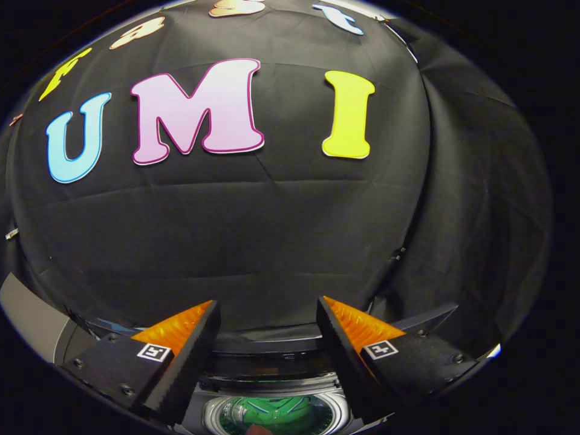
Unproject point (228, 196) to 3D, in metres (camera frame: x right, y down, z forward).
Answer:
(-0.160, -0.063, 0.496)

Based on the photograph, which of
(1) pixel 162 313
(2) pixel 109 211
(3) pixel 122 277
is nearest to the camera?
(2) pixel 109 211

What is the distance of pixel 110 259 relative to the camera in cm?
46.6

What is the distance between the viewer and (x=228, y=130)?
41.8cm

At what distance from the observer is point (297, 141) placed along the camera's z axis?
0.467 m

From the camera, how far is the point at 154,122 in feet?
1.163

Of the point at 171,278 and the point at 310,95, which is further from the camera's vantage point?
the point at 171,278

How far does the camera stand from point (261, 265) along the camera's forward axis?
608 millimetres

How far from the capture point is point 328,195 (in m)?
0.550

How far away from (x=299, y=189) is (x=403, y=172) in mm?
370

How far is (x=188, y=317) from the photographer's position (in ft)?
0.335

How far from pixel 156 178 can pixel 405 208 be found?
2.661 feet

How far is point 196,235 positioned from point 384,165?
623mm

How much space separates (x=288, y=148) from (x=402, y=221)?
51.2 centimetres

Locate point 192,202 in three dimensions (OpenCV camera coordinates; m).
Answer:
(-0.262, -0.047, 0.480)

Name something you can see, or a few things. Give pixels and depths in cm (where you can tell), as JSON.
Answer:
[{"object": "washing machine", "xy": [274, 397]}, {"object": "black cloth wall", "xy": [242, 224], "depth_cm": 53.7}]

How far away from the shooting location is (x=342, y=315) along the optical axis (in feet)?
0.377

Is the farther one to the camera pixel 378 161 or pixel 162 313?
pixel 162 313
